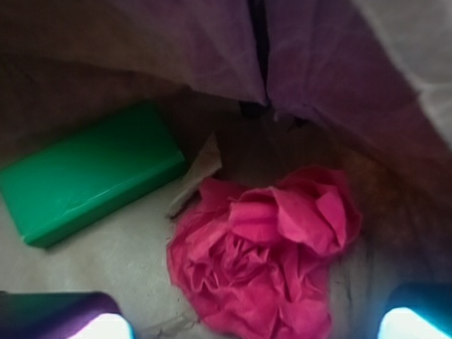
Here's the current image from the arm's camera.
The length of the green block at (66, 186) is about 62 millimetres.
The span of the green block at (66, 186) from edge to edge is 32 millimetres.
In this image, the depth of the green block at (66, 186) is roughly 114 millimetres.
